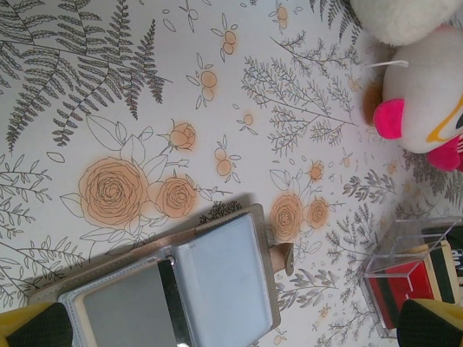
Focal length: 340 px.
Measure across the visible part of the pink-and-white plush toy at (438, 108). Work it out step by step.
Actual size ~ 14.3 cm
Edge pixels: (431, 163), (449, 26)
Apparent size = sqrt((449 - 431)**2 + (163 - 26)**2) = 138 px
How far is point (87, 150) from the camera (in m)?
0.184
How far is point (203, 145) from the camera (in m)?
0.230
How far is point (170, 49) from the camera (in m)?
0.211
